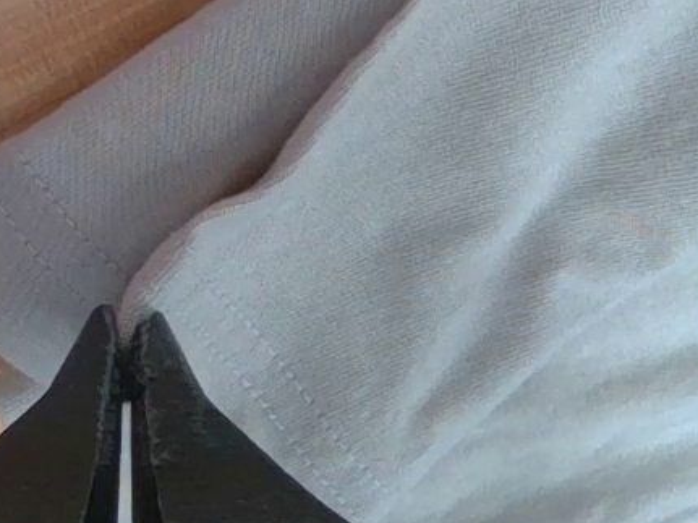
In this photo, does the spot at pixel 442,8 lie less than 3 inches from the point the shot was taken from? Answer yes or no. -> No
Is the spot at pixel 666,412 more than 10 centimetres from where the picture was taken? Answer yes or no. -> Yes
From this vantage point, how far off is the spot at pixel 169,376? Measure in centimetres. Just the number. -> 11.3
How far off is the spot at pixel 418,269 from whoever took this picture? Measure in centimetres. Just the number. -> 17.2
